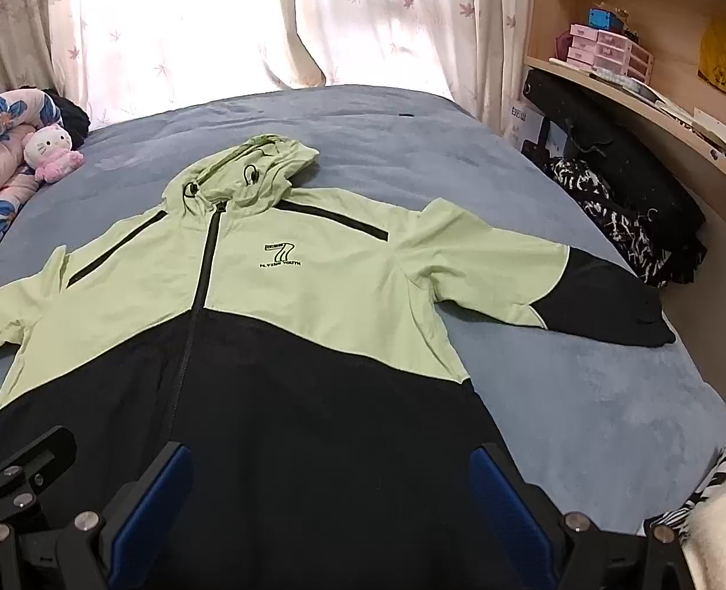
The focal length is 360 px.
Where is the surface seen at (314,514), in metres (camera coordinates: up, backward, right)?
(-0.150, -0.209, -0.031)

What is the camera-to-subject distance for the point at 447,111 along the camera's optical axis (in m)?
1.004

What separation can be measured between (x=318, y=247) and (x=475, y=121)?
2.653 ft

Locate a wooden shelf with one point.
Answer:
(675, 131)

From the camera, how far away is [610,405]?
0.286 meters

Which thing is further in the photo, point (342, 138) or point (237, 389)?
point (342, 138)

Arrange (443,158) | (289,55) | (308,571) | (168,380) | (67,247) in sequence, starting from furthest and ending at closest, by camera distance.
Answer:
(289,55) → (443,158) → (67,247) → (168,380) → (308,571)

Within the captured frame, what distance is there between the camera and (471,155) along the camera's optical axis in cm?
73.7

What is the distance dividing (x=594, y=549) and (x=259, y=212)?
0.557 m

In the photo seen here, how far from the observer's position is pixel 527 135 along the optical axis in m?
1.189

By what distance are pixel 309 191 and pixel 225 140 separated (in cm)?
38.2

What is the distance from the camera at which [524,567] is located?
0.062 meters

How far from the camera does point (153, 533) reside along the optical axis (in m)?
0.064

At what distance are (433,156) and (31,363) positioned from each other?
31.19 inches

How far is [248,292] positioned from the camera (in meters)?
0.389

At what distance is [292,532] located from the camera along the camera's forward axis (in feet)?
0.647

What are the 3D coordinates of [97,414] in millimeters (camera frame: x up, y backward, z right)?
(-105, -249, -248)

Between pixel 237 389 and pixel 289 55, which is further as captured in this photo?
pixel 289 55
